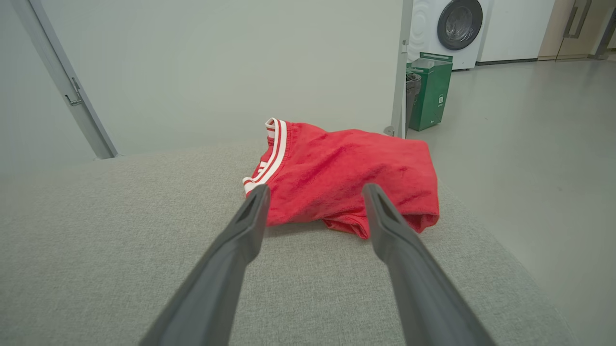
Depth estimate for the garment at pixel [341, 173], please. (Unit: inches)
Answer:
It's roughly 9.1 in from the lens.
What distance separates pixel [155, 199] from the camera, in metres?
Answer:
Somewhere near 0.304 m.
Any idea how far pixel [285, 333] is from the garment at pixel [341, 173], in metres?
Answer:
roughly 0.140 m
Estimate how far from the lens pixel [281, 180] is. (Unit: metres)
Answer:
Looks like 0.244 m.
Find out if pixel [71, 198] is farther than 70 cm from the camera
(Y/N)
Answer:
N.
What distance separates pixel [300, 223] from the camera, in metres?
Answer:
Looks like 0.250 m.
